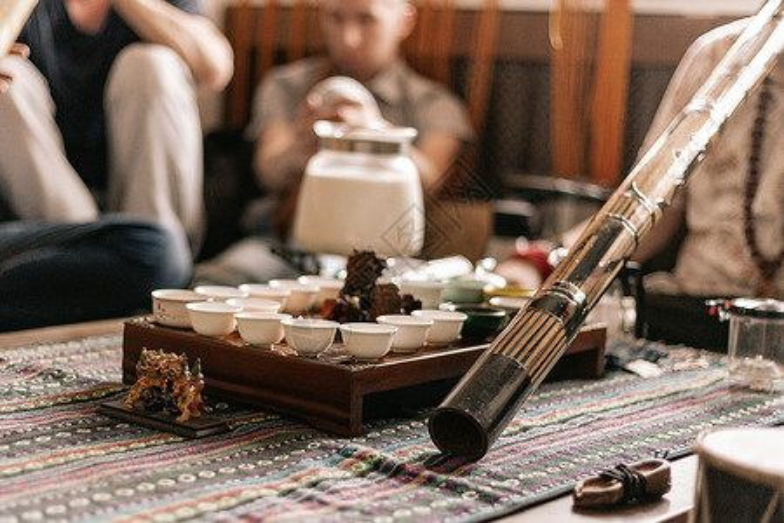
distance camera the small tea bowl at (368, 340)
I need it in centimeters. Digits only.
174.1
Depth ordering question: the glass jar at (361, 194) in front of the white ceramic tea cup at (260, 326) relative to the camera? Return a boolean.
false
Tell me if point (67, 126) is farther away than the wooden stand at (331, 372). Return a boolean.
true
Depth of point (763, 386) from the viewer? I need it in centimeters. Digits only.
203.8
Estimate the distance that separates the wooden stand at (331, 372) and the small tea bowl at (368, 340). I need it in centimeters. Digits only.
5.7
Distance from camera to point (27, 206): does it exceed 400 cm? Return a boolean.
false
